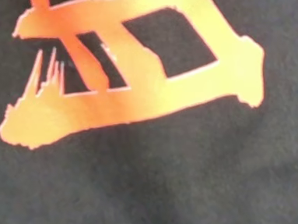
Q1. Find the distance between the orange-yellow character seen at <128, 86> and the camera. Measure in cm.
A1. 10.7 cm

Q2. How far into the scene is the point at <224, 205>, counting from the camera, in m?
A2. 0.114 m

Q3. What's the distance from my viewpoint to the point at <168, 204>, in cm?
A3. 11.4 cm

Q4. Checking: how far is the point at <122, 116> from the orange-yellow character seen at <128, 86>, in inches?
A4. 0.3 in

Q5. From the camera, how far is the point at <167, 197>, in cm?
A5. 11.3 cm

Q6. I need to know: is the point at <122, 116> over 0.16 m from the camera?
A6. Nope

